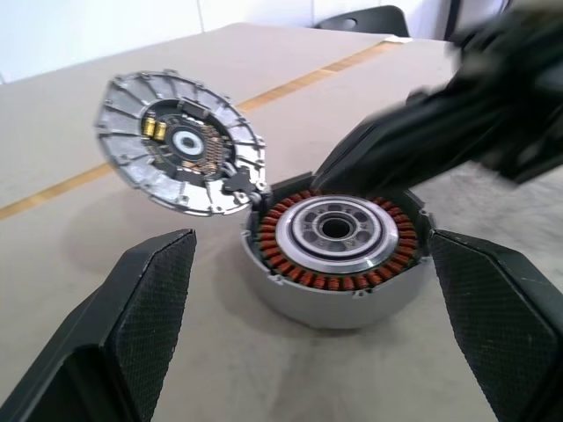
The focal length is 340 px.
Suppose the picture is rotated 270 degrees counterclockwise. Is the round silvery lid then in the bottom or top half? top
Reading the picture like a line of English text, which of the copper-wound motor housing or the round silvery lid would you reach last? the copper-wound motor housing
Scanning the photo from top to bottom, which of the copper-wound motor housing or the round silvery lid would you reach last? the copper-wound motor housing
